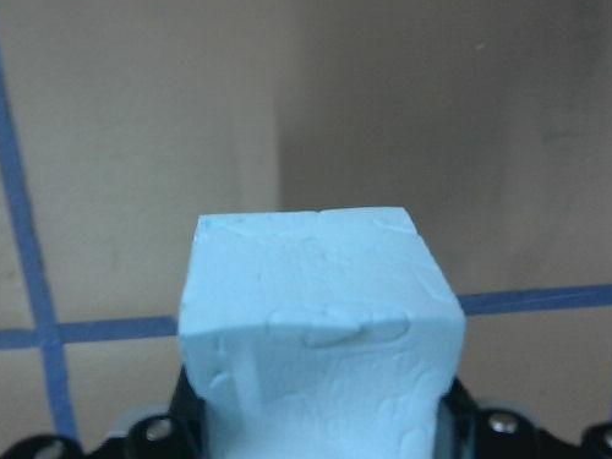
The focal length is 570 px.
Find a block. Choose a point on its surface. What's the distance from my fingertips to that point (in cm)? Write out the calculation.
Where the fingertips would meet: pixel (311, 374), depth ≈ 16.0 cm
Block: pixel (321, 318), depth ≈ 11.4 cm
Forward = object depth - fingertip depth = 11.4 - 16.0 = -4.6 cm
Right of the fingertips ≈ -0.1 cm
Down from the fingertips ≈ -2.8 cm
Total distance = √(forward² + right² + down²) = √((-4.6)² + (-0.1)² + (-2.8)²) = 5.4 cm
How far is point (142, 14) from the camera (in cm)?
20.3
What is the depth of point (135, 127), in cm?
21.4
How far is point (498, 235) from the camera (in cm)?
22.2
